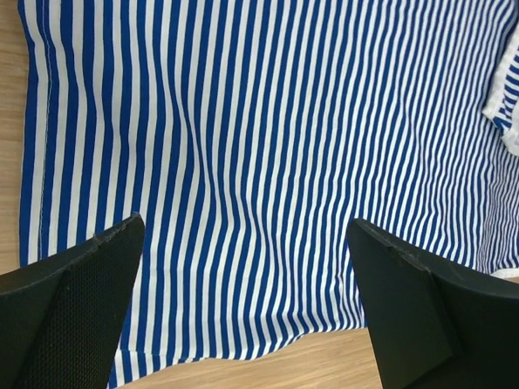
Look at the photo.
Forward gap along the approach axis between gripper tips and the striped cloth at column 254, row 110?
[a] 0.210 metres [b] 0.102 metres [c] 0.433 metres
b
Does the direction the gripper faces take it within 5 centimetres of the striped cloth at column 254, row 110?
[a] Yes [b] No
a
